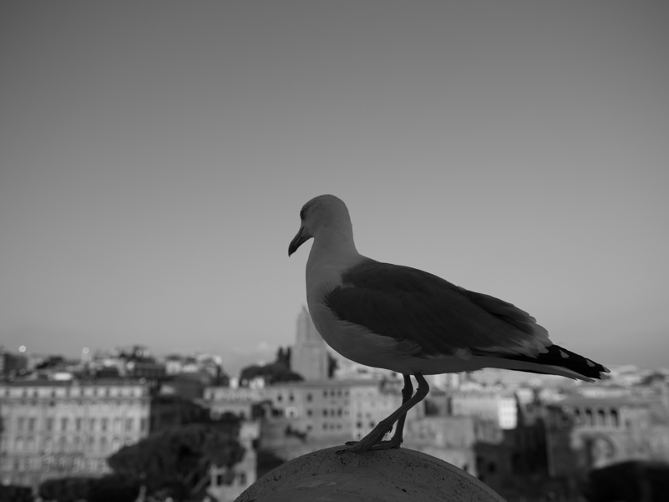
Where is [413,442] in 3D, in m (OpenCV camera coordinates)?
(8.51, 20.50, 56.48)

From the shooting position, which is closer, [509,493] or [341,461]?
[341,461]

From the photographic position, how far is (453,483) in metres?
4.15

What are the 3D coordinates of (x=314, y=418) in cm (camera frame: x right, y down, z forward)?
(-281, 2364, 7471)

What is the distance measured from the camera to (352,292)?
165 inches

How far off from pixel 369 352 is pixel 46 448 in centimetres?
6325

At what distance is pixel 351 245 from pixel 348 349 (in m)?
1.08

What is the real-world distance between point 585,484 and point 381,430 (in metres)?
53.9

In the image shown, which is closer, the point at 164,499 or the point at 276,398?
the point at 164,499

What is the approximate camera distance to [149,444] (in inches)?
1800

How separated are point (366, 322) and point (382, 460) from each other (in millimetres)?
1130

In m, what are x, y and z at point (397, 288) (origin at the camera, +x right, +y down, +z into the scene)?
(0.50, 0.30, 4.24)

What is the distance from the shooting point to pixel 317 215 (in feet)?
16.0

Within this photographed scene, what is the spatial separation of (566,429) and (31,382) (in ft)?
203

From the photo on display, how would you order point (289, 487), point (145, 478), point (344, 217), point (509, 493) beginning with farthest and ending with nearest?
1. point (509, 493)
2. point (145, 478)
3. point (344, 217)
4. point (289, 487)

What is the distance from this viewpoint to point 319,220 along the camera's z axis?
4.87 metres

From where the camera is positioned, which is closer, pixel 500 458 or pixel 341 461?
pixel 341 461

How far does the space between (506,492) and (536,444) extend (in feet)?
73.8

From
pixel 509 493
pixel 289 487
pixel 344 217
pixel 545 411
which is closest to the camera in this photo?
pixel 289 487

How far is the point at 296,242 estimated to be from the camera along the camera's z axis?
5.09 m

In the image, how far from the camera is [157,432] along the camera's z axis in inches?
1979

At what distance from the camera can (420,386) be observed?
13.6ft

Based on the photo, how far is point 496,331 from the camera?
3.95 meters
